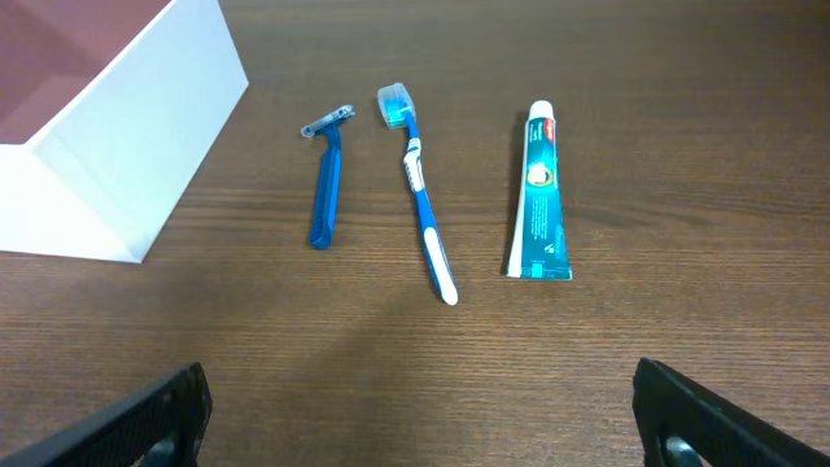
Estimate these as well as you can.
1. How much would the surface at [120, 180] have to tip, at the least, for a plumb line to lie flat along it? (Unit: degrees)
2°
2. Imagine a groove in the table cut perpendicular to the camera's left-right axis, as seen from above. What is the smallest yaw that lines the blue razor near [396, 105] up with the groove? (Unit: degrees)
12°
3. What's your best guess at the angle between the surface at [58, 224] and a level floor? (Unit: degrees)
89°
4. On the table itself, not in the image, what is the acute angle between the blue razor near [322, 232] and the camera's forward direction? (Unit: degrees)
4°
